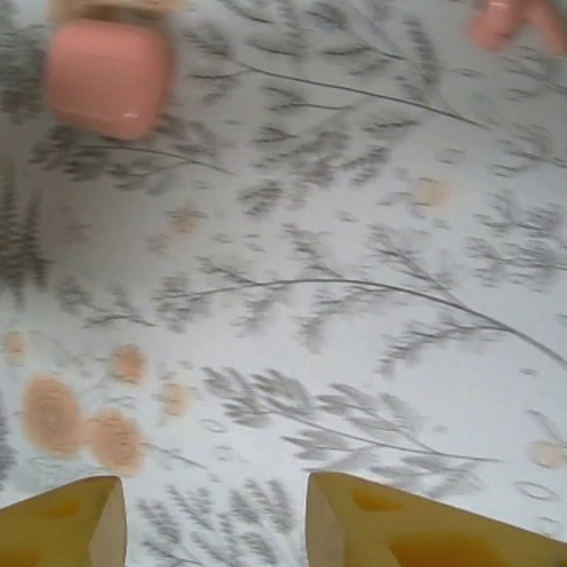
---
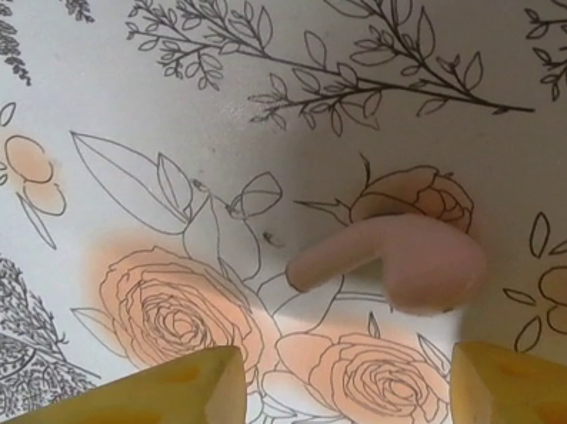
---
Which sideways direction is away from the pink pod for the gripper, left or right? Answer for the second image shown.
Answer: left
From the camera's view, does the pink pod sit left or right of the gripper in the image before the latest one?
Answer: left
